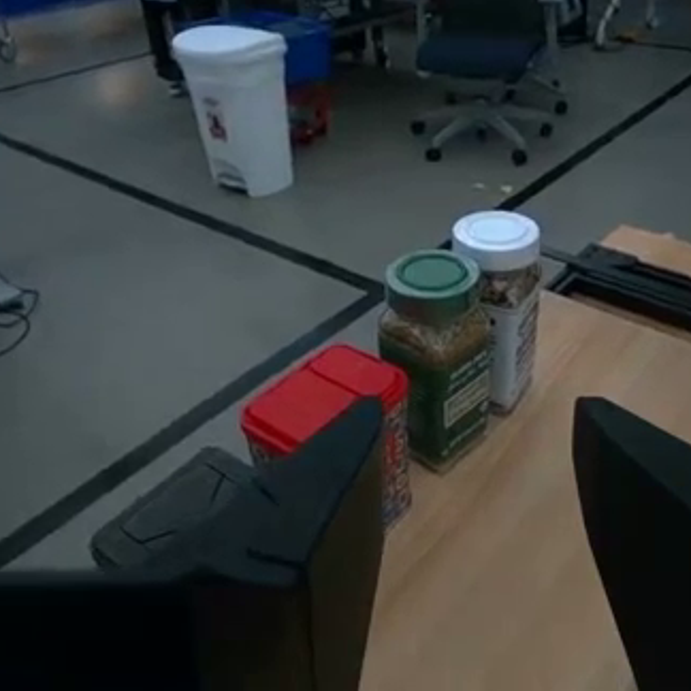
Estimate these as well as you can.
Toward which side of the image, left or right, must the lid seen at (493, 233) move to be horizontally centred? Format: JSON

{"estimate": "left"}

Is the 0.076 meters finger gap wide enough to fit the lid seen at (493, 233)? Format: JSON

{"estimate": true}

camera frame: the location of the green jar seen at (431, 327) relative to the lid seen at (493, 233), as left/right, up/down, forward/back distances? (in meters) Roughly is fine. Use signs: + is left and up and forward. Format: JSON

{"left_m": 0.03, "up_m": -0.05, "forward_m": -0.04}

